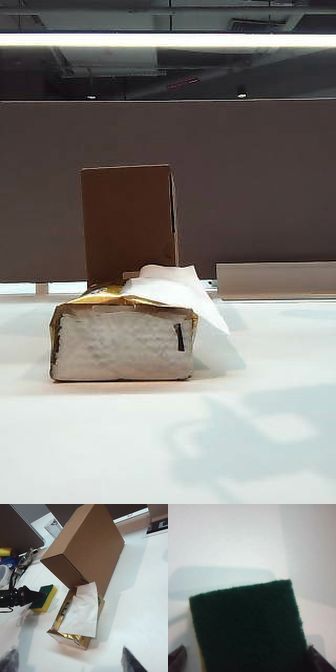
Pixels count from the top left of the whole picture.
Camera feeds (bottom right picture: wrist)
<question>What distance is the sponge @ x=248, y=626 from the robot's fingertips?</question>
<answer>1.5 cm</answer>
